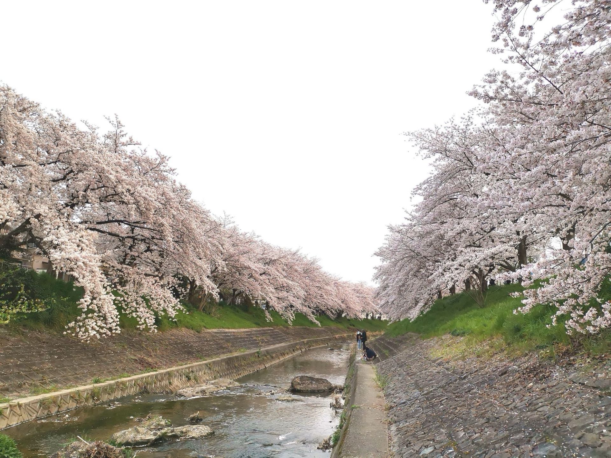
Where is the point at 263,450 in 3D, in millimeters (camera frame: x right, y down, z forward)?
(-1073, 5606, 9172)

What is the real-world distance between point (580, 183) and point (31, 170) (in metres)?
14.4

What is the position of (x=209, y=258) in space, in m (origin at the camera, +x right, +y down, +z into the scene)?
(-4.68, 1.43, 17.64)

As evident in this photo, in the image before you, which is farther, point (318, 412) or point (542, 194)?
point (318, 412)

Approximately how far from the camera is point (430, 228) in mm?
18328

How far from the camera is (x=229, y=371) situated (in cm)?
2067

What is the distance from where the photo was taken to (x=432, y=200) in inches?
708

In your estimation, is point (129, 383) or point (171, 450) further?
point (129, 383)

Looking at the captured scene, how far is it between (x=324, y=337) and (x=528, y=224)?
4438 cm

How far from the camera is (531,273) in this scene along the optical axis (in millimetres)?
6047

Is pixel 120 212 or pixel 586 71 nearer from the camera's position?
pixel 586 71

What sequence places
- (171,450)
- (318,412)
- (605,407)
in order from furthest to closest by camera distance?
1. (318,412)
2. (171,450)
3. (605,407)

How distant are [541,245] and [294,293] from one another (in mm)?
25858

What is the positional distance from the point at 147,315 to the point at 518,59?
15.0m

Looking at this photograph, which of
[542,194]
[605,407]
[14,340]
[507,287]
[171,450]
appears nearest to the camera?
[605,407]

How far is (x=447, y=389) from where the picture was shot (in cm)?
852

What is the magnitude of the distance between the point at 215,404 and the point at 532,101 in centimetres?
1373

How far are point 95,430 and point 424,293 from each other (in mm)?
17274

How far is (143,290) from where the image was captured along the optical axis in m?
15.1

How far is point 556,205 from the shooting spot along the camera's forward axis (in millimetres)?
6746

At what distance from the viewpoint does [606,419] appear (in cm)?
402

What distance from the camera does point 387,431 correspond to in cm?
798

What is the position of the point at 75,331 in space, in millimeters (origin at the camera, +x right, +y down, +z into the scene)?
(-8078, 3601, 12742)
